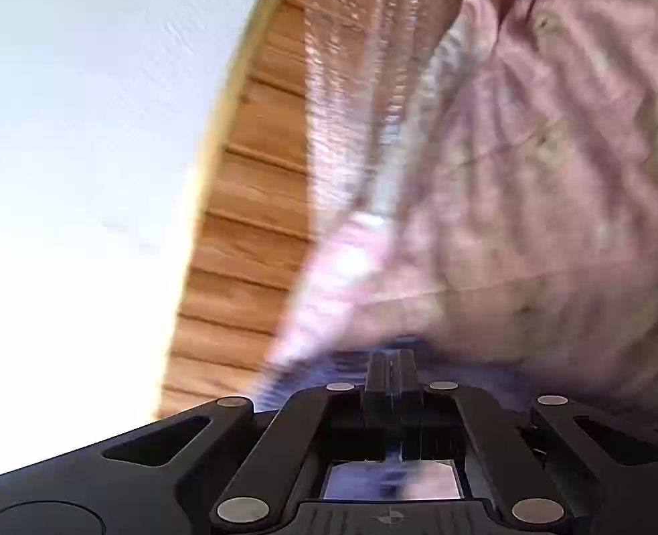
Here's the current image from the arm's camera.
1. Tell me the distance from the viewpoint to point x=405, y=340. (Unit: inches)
20.0 inches
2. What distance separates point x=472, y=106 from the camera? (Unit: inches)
18.4 inches
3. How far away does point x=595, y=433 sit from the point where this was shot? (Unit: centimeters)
7.5 centimeters
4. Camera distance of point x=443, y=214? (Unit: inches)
19.3 inches
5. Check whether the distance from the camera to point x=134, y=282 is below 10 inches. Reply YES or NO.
NO
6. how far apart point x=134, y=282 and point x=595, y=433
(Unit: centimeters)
73.9 centimeters
